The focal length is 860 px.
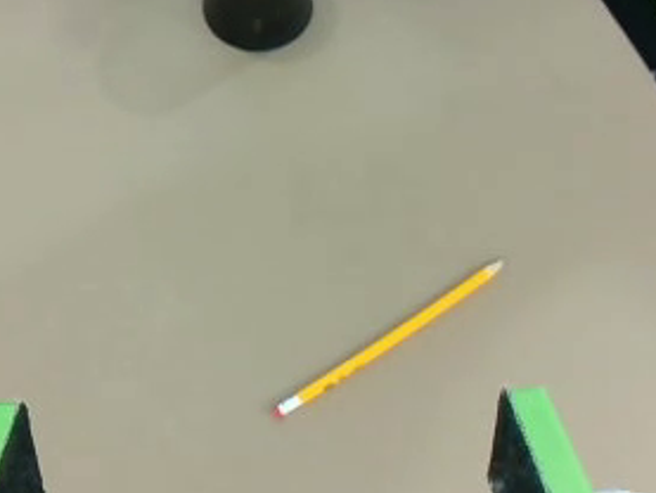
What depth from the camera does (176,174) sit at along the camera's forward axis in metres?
0.578

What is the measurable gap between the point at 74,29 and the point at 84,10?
1.8cm

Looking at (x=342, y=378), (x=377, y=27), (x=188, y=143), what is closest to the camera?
(x=342, y=378)

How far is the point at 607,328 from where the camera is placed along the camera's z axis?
0.570m

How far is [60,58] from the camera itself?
597 mm

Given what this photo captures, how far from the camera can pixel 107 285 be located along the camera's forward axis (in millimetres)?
552

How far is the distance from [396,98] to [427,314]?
0.158 meters

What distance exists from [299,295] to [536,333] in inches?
6.28

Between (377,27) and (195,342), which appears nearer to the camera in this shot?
(195,342)

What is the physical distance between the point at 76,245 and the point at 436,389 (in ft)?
0.833

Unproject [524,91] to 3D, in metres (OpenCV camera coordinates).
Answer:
(0.146, -0.112, 0.619)

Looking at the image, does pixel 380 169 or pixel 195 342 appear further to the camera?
pixel 380 169

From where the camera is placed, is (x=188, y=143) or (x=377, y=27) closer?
(x=188, y=143)

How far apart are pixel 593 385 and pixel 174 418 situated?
274mm

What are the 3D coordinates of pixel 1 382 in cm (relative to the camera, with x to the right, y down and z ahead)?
(-20.9, 9.1, 52.7)

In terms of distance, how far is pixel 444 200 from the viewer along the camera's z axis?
588 millimetres

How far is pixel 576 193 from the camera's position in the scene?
0.598m

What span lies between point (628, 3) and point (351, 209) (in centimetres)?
44.4

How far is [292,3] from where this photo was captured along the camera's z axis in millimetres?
568

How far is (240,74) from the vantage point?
23.79 inches

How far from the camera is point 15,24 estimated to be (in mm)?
603

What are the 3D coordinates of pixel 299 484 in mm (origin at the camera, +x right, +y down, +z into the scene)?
(-16, 148, 524)

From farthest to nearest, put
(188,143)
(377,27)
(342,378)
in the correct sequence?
(377,27)
(188,143)
(342,378)
